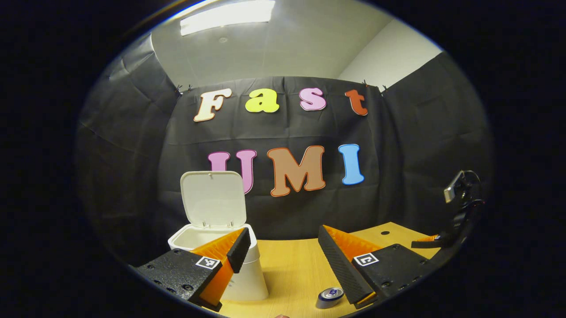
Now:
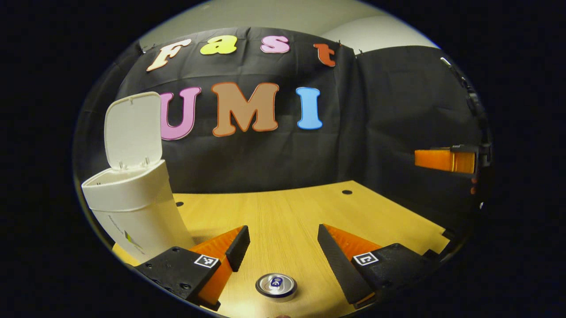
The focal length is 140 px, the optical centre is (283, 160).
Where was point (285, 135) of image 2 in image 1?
[332, 192]
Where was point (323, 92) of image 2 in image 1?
[362, 146]
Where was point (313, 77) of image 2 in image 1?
[350, 130]
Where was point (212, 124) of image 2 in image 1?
[270, 186]
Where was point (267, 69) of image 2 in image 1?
[311, 130]
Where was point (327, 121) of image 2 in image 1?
[368, 173]
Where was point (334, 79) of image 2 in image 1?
[369, 128]
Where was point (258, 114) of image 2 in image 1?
[308, 176]
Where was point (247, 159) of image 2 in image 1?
[301, 213]
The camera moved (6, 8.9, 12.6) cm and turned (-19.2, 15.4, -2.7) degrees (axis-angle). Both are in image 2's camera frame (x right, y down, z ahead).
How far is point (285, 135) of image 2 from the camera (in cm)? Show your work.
In image 1: (332, 192)
Lens distortion: too large to triangulate
Estimated depth ≈ 71.2 cm
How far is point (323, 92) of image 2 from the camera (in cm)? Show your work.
In image 1: (362, 146)
Lens distortion: too large to triangulate
Estimated depth ≈ 68.6 cm
